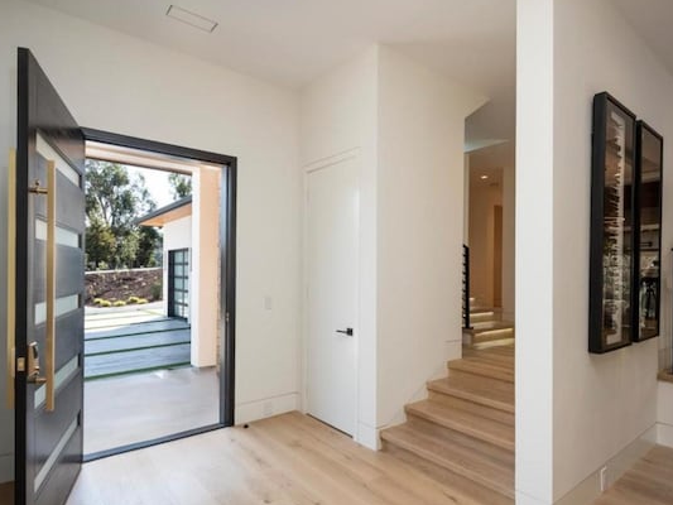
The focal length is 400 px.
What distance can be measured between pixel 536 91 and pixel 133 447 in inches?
144

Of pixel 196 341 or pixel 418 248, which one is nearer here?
pixel 418 248

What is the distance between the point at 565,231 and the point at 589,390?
99 centimetres

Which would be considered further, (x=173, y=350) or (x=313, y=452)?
(x=173, y=350)

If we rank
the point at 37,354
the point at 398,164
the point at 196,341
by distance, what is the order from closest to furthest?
the point at 37,354 < the point at 398,164 < the point at 196,341

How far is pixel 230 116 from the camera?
11.8ft

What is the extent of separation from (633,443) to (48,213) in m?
4.03

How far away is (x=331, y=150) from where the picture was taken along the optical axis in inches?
144

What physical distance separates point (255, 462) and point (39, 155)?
2410mm

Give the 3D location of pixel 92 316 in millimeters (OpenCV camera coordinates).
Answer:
(-7059, 1842, 11200)

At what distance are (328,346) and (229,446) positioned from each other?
116cm

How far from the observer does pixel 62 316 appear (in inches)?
89.9

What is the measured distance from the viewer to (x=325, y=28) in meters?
3.00

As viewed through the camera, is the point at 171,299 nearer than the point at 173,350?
No

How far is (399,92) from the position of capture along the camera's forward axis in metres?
3.39

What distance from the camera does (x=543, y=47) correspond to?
2244mm

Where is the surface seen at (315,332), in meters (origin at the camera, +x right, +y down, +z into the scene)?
(-0.21, 0.77, 3.83)

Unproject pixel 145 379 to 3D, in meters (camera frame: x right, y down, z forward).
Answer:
(-2.50, 1.66, 5.11)

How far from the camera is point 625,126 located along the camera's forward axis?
9.04 ft

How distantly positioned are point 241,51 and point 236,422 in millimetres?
3187

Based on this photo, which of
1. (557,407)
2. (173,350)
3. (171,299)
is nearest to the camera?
(557,407)

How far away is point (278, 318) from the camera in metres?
3.87

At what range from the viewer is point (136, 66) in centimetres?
304
